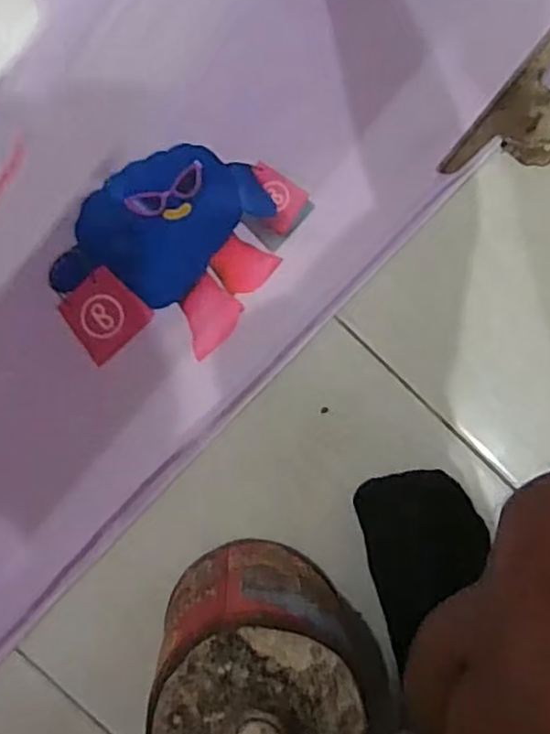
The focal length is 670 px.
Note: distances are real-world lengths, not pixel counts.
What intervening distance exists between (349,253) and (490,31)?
7.86 inches

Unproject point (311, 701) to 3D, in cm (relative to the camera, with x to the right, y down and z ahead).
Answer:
(2.3, 21.4, 42.5)

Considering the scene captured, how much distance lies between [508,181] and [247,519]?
0.350 meters

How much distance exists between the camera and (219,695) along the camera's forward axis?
0.423 metres

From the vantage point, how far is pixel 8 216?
0.555 metres

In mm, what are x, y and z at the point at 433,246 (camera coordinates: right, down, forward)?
(130, -99, 563)

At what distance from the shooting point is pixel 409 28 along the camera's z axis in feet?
1.797

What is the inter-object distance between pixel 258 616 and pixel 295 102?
39.6cm

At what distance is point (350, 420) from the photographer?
1.857 feet

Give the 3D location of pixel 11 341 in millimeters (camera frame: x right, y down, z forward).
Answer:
(-223, -21, 565)

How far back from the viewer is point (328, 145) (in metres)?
0.556

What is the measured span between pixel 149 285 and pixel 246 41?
210 millimetres

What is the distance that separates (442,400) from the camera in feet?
1.868

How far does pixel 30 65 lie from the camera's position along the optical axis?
0.551 meters

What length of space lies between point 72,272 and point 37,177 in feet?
0.270

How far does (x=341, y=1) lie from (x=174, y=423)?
1.182 feet

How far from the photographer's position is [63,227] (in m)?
0.562

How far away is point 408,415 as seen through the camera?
0.565m
